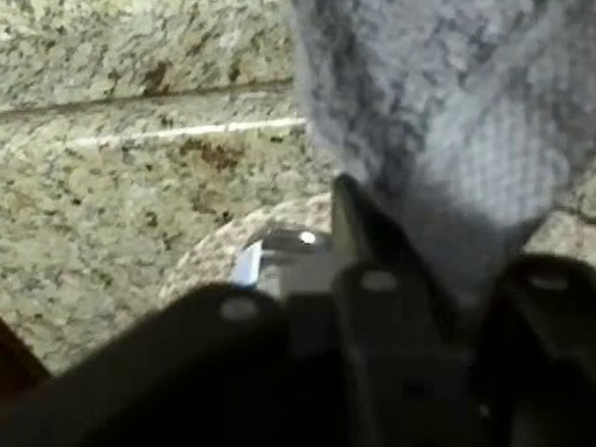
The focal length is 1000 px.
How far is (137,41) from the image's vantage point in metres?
0.659

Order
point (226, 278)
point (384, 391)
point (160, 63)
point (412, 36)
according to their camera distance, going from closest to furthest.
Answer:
point (384, 391)
point (412, 36)
point (160, 63)
point (226, 278)

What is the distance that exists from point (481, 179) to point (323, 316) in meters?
0.030

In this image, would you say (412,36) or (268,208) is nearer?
(412,36)

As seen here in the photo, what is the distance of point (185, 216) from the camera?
0.658 m

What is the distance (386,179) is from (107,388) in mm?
53

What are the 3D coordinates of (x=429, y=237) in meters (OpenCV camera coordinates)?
(0.018, 0.002, 0.139)

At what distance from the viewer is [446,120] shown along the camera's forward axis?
0.439 ft

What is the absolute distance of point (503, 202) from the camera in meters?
0.136

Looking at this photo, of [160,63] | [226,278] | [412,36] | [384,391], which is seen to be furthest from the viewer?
[226,278]

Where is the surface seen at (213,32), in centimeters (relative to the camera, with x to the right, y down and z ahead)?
(-5.5, -12.5, 64.6)

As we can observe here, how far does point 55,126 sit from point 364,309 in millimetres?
532

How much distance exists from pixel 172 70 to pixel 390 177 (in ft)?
1.674

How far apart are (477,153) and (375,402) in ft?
0.156

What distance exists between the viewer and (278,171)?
2.007 feet

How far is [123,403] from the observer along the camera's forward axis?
0.337 ft

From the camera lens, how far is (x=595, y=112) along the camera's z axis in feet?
0.437

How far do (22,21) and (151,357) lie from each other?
62.6 centimetres

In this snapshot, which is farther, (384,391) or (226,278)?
(226,278)

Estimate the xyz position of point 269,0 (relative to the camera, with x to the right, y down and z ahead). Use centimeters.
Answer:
(-1.9, -14.7, 65.1)

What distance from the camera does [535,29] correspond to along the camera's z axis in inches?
5.06

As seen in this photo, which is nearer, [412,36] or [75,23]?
[412,36]

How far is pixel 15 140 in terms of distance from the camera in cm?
62.5
